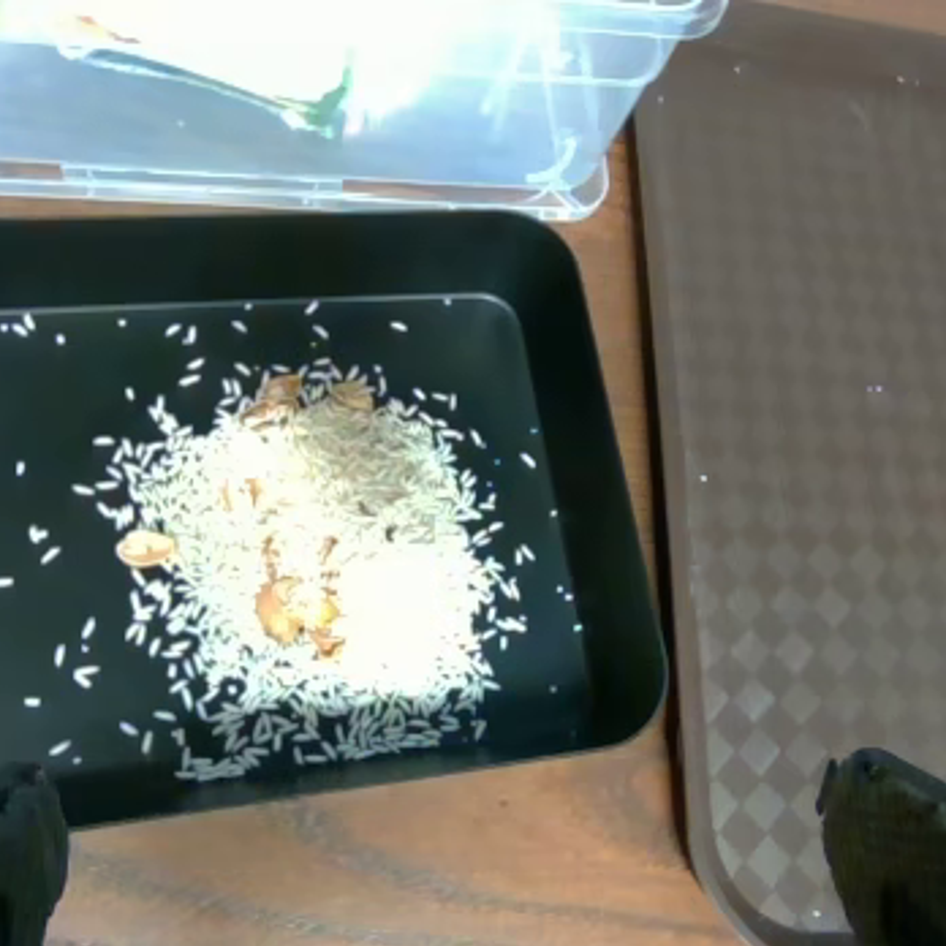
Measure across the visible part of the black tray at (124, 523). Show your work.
Real size ~ 19.1 cm
Opposite edges: (80, 222), (167, 814)
Size in the image = sqrt((167 - 80)**2 + (814 - 222)**2) = 598 px
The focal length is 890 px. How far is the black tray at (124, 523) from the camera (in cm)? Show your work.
Depth = focal length * real size / size in the image = 890 * 19.1 / 598 = 28.4 cm
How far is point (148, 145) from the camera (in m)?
0.318
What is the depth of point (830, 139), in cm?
40.8
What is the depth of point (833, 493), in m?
0.345
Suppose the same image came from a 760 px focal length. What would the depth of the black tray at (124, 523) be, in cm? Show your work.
Depth = focal length * real size / size in the image = 760 * 19.1 / 598 = 24.3 cm
